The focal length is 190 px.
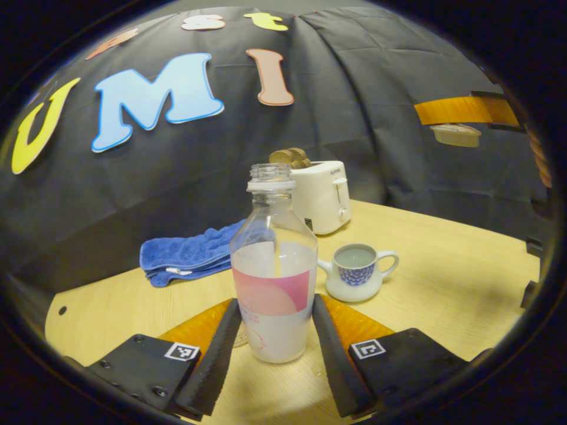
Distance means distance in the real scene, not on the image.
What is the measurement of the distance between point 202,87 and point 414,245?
679mm

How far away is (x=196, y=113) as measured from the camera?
383mm

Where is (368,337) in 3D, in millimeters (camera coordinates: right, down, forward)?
(48, 77, 73)

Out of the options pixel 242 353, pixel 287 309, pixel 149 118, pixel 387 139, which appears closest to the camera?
pixel 287 309

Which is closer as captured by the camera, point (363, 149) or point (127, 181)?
point (127, 181)

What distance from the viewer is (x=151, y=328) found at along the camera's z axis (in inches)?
7.92

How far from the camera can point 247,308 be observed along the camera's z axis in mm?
115

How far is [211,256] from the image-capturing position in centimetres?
37.7

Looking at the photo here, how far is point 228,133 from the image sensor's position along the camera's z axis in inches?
17.61

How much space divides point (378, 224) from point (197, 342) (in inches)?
19.17

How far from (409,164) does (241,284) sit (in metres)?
0.696

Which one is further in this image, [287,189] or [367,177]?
[367,177]

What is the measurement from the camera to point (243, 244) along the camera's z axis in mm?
110

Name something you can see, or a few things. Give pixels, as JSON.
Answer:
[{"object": "worktop", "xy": [445, 265]}, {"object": "water bottle", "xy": [273, 277]}, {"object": "teapot lid", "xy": [455, 134]}]

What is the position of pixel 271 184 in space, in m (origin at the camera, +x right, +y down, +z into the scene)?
(-0.007, -0.019, 0.109)

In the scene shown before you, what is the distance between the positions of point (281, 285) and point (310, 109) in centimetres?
67.2

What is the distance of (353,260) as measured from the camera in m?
0.238

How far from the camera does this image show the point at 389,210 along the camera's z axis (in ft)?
1.717
